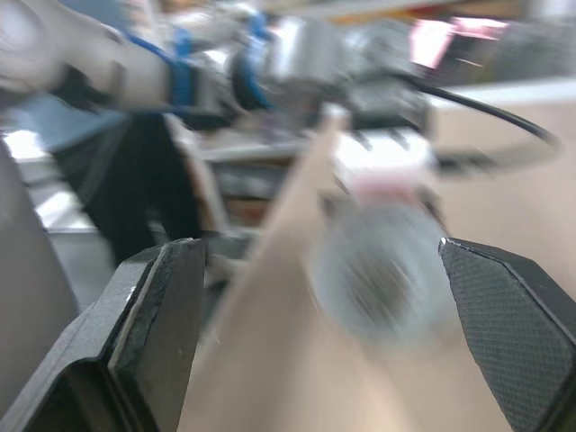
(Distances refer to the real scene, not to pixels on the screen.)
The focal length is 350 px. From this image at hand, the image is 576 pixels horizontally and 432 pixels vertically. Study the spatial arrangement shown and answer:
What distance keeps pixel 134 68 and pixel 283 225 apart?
0.21m

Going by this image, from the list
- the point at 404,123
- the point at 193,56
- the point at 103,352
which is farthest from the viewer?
the point at 193,56

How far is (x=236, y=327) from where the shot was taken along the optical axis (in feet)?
0.93

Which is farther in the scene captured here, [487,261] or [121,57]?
[121,57]

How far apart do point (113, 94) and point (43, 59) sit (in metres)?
0.07

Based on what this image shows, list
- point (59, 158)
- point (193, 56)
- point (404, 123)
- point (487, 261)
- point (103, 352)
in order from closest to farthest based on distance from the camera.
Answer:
point (103, 352), point (487, 261), point (404, 123), point (193, 56), point (59, 158)

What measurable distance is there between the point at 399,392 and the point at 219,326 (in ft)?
0.48

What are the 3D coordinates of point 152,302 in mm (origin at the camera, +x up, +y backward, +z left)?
(-16, -66, 26)

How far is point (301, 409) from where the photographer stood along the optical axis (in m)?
0.22

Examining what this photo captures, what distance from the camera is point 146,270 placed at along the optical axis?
7.2cm

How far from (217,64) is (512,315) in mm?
353

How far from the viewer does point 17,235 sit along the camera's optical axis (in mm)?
245

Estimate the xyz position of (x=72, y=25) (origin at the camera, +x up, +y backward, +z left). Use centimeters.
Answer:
(14.7, -27.0, 16.7)

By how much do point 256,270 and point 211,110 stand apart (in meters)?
0.18

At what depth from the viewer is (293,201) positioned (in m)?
0.41

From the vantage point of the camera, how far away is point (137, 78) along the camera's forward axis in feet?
1.06

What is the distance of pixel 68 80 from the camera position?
0.911ft

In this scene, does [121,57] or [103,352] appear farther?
[121,57]

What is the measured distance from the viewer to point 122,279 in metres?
0.07

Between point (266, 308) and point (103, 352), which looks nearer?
point (103, 352)

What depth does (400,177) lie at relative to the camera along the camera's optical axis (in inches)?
7.94

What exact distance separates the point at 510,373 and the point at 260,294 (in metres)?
0.25

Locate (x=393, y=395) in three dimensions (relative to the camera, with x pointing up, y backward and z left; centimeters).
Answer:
(-11.1, -21.7, -6.5)
